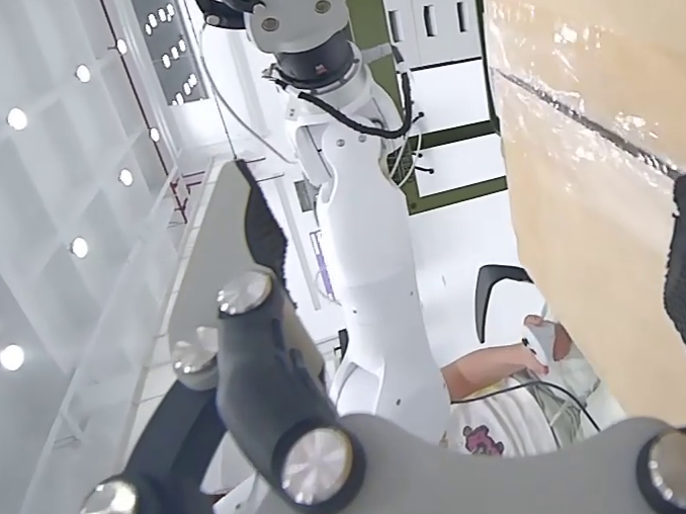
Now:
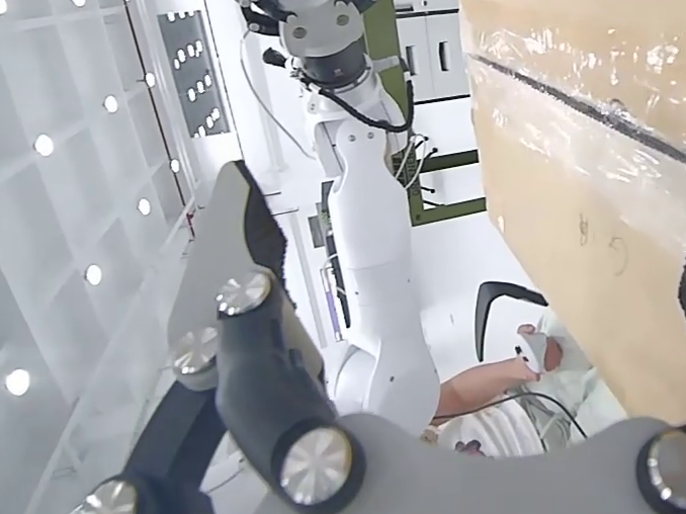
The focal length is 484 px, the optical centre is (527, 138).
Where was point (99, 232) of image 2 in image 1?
[82, 204]
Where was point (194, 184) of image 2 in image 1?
[176, 153]
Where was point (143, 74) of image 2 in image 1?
[114, 41]
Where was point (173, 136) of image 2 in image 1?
[150, 104]
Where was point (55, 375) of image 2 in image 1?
[49, 348]
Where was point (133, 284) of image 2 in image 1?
[121, 255]
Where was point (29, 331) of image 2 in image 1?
[19, 306]
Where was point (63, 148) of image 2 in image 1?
[37, 121]
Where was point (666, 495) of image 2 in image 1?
on the gripper
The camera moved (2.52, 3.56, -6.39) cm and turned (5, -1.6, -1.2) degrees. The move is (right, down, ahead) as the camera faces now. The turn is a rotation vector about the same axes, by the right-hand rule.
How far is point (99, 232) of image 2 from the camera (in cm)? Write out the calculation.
Match in image 1: (82, 204)
Lens distortion: too large to triangulate
Depth ≈ 522.8 cm
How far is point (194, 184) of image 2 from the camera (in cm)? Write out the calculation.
Match in image 1: (176, 153)
Lens distortion: too large to triangulate
Depth ≈ 671.7 cm
